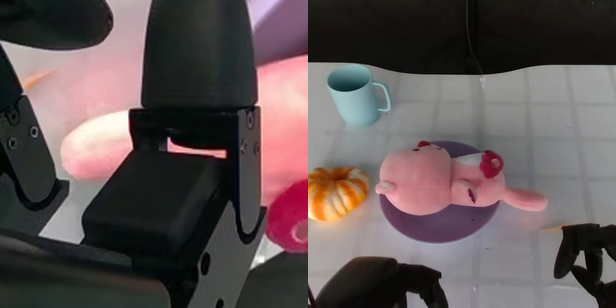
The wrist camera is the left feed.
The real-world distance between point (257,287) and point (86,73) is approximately 0.71 metres.
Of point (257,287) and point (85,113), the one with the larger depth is point (257,287).
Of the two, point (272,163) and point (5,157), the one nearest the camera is point (5,157).
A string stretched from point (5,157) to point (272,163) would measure 0.17 metres.
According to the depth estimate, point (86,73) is 0.28 metres from the camera.
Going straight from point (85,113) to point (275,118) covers 0.09 metres.
